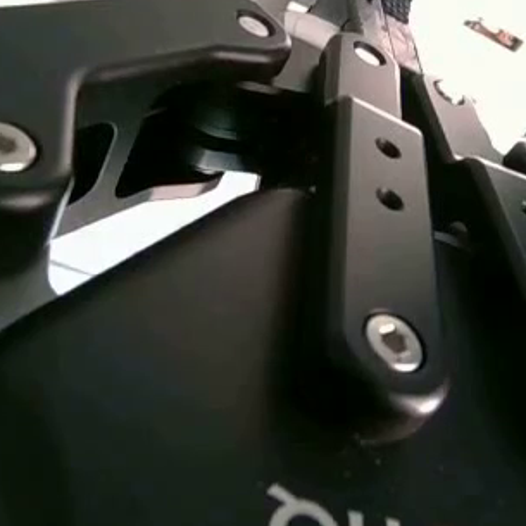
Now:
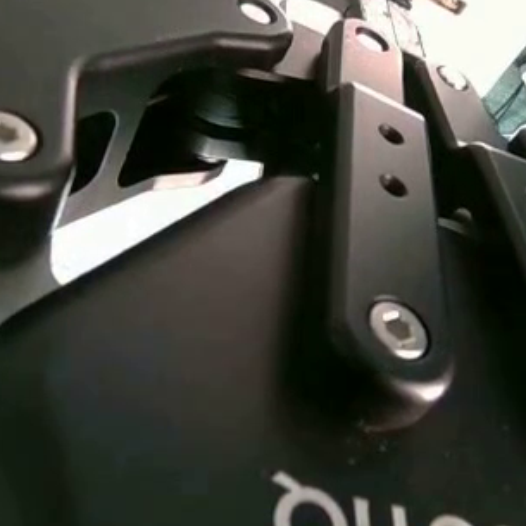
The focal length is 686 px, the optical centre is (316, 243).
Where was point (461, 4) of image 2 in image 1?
[517, 41]
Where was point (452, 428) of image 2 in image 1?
on the gripper
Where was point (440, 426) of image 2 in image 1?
on the gripper
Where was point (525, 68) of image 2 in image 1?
out of view
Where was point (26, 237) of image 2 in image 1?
on the gripper
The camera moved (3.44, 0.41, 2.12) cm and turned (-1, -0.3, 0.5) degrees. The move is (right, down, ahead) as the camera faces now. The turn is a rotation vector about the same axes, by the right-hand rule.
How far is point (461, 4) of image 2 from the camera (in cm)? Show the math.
Same point in image 1: (517, 41)
Lens distortion: small
Without the rotation = (517, 41) rotated by (1, 0.3, -0.5) degrees = (520, 26)
Shift in x = 520 - 461 = 59 px
Pixels from centre = 520 - 316 = 204 px
Depth = (focal length * move right - pixels from centre * move ahead) / shift = (686 * 3.44 - 204 * 2.12) / 59 = (2359.84 - 432.48) / 59 = 1927.36 / 59 = 32.7 cm
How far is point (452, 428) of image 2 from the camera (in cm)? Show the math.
Same point in image 1: it moves with the camera, so can't triangulate
Estimated depth ≈ 7.8 cm
